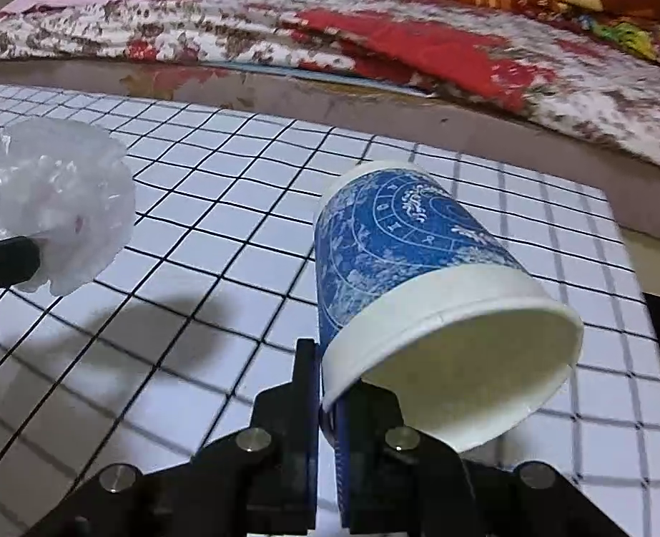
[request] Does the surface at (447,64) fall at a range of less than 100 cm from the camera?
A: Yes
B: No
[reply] A
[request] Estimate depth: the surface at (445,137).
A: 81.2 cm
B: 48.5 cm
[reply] B
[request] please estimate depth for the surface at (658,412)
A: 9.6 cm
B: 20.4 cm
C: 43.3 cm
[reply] B
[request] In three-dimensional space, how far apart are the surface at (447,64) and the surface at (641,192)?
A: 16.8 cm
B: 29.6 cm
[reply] B
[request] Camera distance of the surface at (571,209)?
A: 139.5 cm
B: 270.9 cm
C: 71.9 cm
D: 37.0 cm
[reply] D
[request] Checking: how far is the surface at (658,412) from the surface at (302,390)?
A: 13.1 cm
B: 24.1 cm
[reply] B
